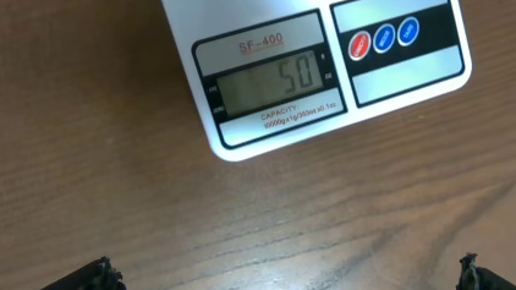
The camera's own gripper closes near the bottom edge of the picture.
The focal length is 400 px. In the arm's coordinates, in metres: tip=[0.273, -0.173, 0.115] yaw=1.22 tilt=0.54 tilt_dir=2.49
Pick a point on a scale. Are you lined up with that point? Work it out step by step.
Scale: pixel (312, 11)
Where the gripper would land: (251, 223)
Error right in the picture ≈ 0.028 m
Error up in the picture ≈ 0.110 m
Picture right, in the arm's axes = (cos(yaw), sin(yaw)) = (cos(1.22), sin(1.22)) = (0.344, 0.939)
Picture up, in the arm's axes = (-sin(yaw), cos(yaw)) = (-0.939, 0.344)
Move = error right × picture right + error up × picture up = 0.028 × (0.344, 0.939) + 0.110 × (-0.939, 0.344) = (-0.094, 0.064) m
Target = tip + move = (0.273, -0.173) + (-0.094, 0.064) = (0.179, -0.109) m
Distance to move = √((-0.094)² + 0.064²) = 0.114 m
Lined up (within 0.02 m)? 0.114 ≥ 0.02, so no
